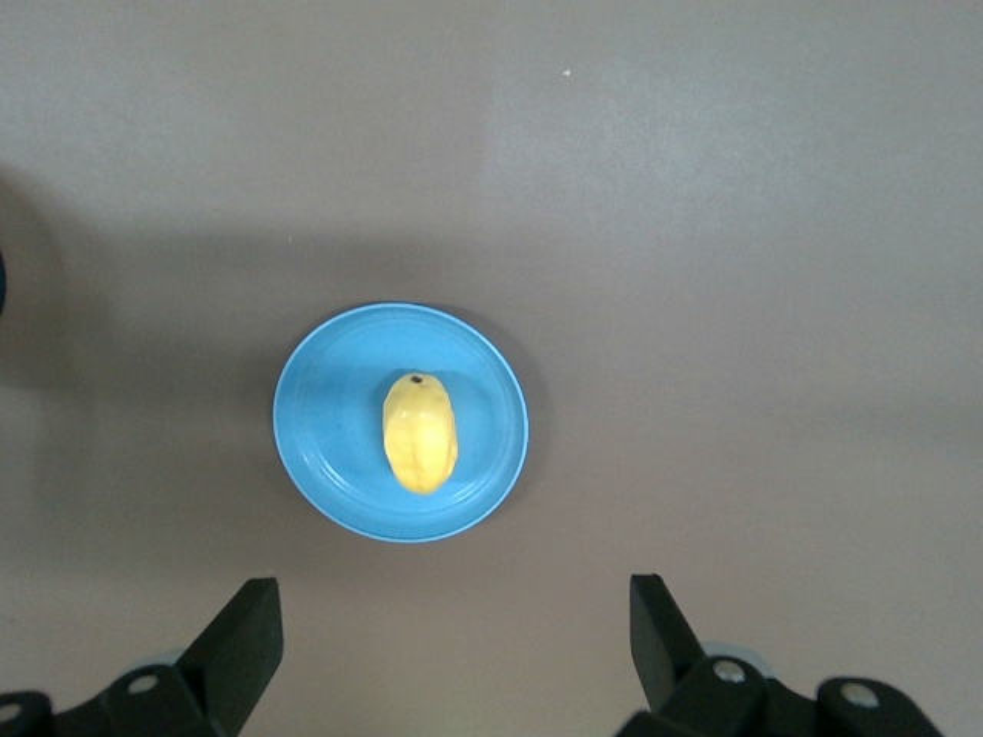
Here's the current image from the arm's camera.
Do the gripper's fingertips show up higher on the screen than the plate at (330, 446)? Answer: no
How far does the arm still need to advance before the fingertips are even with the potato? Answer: approx. 245 millimeters
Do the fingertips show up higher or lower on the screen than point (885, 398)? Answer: lower
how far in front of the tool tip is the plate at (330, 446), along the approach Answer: approx. 314 millimeters
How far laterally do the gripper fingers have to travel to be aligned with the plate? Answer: left: 118 millimeters
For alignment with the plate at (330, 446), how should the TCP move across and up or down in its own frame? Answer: left: 118 millimeters and down: 37 millimeters
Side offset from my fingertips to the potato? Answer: left: 39 millimeters
